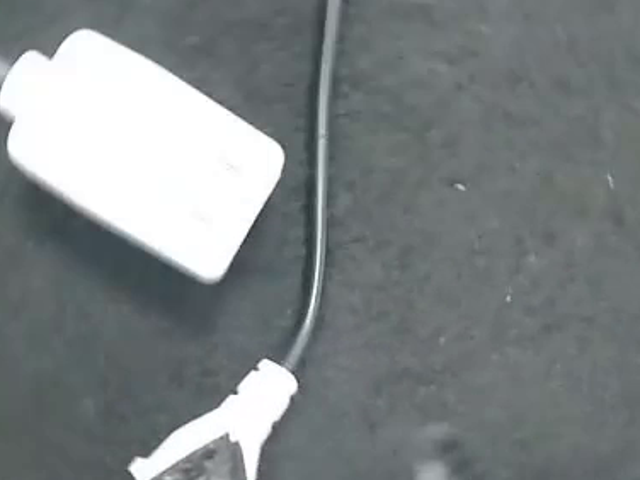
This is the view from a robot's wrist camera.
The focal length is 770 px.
the white plug @ (130, 145) size along longest axis	6 centimeters
the white connector @ (251, 411) range from camera	17 centimeters
the white plug @ (130, 145) width (real)	3 centimeters
the white plug @ (130, 145) observed depth	15 centimeters
